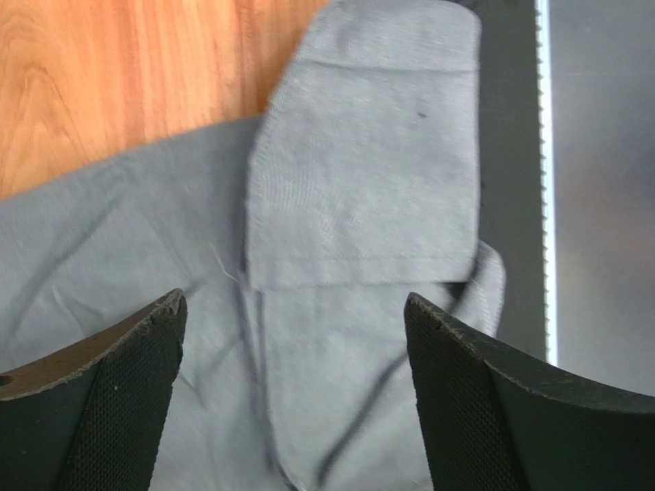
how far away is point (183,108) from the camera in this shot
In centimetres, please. It's about 22.1 centimetres away.
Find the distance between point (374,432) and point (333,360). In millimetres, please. Close to 48 millimetres.
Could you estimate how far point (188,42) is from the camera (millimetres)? The camera is 220 millimetres from point (188,42).
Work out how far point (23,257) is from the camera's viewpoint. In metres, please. It's roughly 0.189 metres from the lens.
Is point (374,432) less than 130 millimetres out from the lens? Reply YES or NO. NO.
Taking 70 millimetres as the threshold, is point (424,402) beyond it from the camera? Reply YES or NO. YES.
